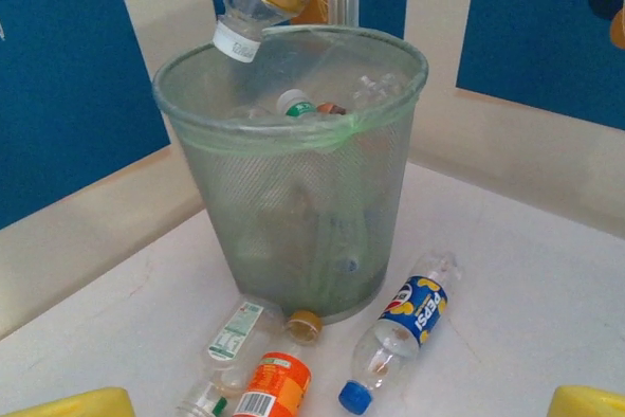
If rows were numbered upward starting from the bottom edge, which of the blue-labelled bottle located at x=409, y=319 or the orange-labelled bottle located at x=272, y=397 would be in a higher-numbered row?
the blue-labelled bottle
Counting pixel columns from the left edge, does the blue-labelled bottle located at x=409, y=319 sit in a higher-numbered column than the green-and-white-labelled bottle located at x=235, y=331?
yes
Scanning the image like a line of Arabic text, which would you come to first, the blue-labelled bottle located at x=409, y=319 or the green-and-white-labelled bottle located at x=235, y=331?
the blue-labelled bottle
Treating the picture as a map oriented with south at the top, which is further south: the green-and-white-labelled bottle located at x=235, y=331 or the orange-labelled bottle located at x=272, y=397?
the green-and-white-labelled bottle
